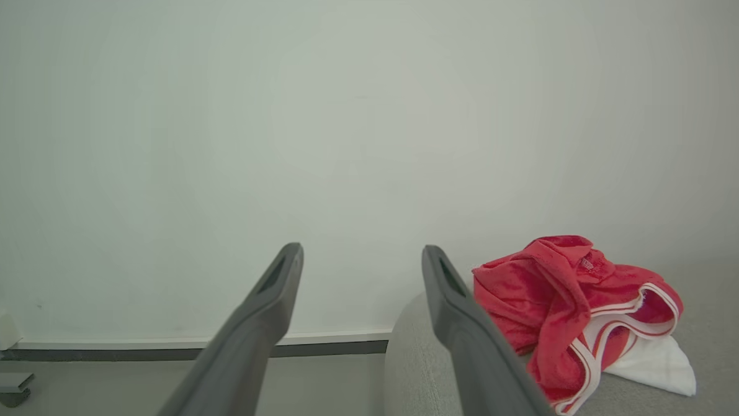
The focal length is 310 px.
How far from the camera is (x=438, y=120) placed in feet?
1.964

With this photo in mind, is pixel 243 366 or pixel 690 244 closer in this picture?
pixel 243 366

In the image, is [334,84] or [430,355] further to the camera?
[334,84]

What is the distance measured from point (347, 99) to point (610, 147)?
534 millimetres

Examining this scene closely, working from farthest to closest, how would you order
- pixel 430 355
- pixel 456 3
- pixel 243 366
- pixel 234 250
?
pixel 234 250 → pixel 456 3 → pixel 430 355 → pixel 243 366

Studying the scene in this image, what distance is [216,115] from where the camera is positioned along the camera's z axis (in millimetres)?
587

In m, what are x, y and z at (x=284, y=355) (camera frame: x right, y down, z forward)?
(-0.225, 0.387, 0.759)

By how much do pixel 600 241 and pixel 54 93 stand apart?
3.850 feet

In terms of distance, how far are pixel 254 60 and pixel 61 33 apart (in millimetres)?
360

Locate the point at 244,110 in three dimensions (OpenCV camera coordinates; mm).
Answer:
(-239, -184, 586)

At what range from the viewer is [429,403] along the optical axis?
0.288 meters

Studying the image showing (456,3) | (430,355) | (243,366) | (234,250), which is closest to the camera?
(243,366)

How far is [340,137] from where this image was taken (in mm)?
604

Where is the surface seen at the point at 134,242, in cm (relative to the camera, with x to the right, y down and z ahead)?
(-52.7, 7.7, 65.7)

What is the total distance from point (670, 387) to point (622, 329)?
5.7 cm

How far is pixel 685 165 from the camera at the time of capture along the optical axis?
0.623m

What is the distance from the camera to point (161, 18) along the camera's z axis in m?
0.537

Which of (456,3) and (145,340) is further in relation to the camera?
(145,340)

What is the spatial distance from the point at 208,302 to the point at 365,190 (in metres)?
0.471

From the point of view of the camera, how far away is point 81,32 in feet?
1.763

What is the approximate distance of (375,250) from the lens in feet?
2.226

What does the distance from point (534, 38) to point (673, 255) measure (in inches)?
23.98

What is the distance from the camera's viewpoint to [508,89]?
58.3cm
